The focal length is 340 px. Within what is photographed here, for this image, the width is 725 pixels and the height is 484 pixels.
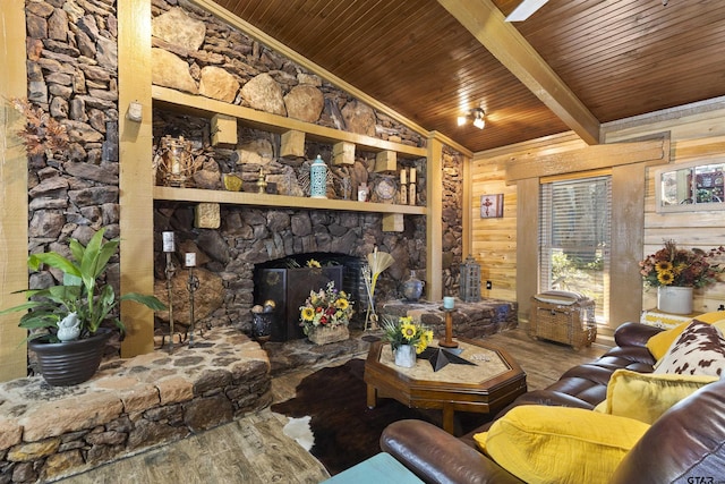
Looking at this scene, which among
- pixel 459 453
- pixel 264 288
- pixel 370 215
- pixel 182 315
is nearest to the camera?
pixel 459 453

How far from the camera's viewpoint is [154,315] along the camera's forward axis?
291 cm

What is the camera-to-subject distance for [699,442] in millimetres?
577

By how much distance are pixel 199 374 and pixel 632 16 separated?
12.7ft

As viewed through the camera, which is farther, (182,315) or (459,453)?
(182,315)

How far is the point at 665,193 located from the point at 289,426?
4083 millimetres

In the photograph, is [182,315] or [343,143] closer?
[182,315]

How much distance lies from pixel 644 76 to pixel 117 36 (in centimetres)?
432

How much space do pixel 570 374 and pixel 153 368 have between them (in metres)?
2.72

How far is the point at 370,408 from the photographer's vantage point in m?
2.44

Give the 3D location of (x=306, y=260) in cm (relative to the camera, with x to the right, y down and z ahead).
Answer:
(-70, 23, 424)

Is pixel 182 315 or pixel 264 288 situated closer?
pixel 182 315

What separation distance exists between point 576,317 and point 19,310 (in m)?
4.72

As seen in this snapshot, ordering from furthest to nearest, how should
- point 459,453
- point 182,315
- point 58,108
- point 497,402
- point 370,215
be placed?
point 370,215, point 182,315, point 58,108, point 497,402, point 459,453

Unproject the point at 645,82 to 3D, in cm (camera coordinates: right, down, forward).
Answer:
(257, -145, 309)

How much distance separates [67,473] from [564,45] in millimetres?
4381

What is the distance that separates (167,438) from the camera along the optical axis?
2.06m

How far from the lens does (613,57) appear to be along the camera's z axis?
9.33 ft

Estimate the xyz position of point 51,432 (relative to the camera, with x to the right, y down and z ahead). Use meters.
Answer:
(-1.58, 0.97, 1.73)

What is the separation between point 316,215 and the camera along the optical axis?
388 centimetres

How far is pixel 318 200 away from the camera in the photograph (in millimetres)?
3520

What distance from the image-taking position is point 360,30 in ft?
9.70

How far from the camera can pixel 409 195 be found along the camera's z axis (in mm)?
4539
